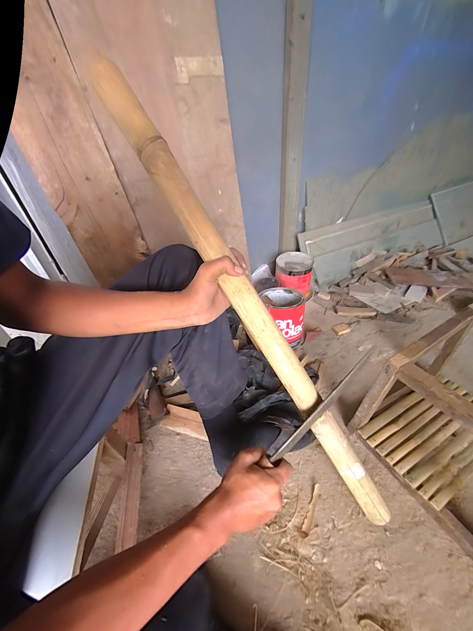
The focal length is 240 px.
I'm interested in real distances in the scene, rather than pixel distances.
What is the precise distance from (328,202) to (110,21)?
34.88 inches

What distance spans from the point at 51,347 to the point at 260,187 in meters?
0.93

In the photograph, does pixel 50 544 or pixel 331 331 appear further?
pixel 331 331

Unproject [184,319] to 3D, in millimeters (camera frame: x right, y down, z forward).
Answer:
(-79, 7, 353)

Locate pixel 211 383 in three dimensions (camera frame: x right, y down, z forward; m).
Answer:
(-0.048, 0.130, 0.451)

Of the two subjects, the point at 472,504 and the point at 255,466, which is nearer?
the point at 255,466

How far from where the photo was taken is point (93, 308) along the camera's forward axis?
34.0 cm

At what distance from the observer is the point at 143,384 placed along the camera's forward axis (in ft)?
2.38

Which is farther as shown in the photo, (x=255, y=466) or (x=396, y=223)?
(x=396, y=223)

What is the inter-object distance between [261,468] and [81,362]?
31.7 cm

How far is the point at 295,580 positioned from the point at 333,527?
11.0 centimetres

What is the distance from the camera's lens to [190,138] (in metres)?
0.71

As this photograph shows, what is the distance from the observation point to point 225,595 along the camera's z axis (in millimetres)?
420

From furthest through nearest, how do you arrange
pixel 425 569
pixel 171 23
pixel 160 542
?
pixel 171 23 → pixel 425 569 → pixel 160 542

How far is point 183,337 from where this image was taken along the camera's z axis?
0.44 m

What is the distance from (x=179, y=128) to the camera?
0.69 metres

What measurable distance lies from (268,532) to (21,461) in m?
0.46

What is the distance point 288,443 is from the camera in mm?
366

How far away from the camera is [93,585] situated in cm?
23.2

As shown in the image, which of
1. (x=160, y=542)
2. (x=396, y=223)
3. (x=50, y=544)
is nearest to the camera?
(x=160, y=542)

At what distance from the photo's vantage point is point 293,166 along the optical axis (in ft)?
2.98

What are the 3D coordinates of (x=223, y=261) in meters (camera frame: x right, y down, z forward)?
(-0.017, -0.072, 0.316)

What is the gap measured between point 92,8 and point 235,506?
3.321 feet
